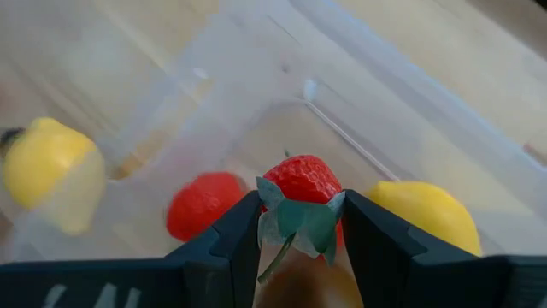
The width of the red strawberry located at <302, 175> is 2.2 centimeters.
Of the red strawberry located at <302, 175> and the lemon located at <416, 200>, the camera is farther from the lemon.
